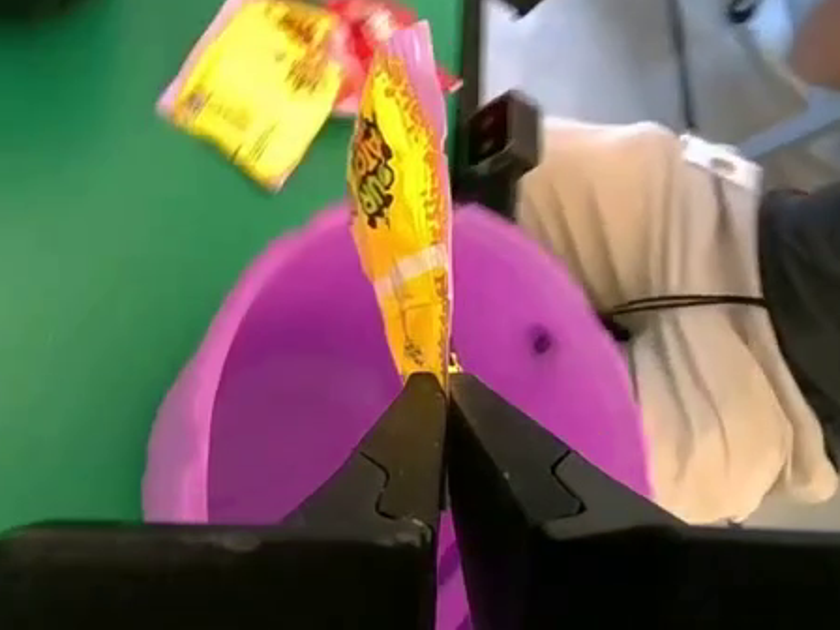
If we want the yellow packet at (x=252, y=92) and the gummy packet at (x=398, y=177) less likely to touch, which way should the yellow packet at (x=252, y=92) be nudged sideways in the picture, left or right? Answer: left
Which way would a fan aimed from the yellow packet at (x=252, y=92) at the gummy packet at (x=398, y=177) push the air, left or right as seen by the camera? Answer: right
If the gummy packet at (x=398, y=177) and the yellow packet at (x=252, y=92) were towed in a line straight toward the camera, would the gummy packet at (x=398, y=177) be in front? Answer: yes
